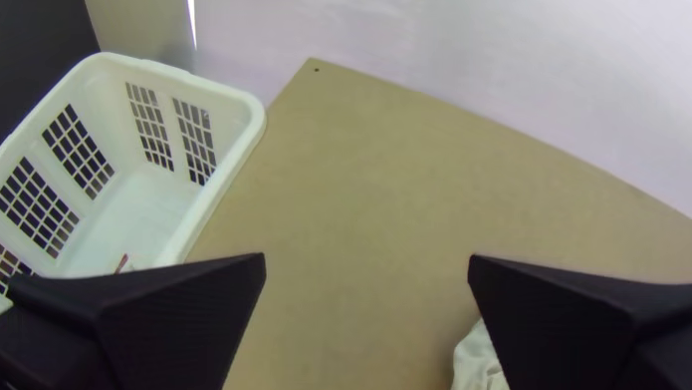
<question>Let me know the depth of the basket at 256,115. (in millimeters) Answer in JSON.</question>
<answer>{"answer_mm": 407}</answer>
<question>So how far away from us is the spot at pixel 619,127 in this picture, in millimeters? Answer in JSON.</question>
<answer>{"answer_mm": 475}</answer>
<question>Okay, how far behind the spot at pixel 567,171 does the spot at pixel 117,195 sit, in millimeters? Answer in JSON.</question>
<answer>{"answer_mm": 165}</answer>
<question>How far does the camera sit from the spot at pixel 403,274, in millimeters? Answer in JSON.</question>
<answer>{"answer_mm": 330}</answer>
<question>Of the two, the spot at pixel 115,20 and the spot at pixel 235,302, which one is farther back? Answer in JSON.</question>
<answer>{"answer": "spot at pixel 115,20"}</answer>
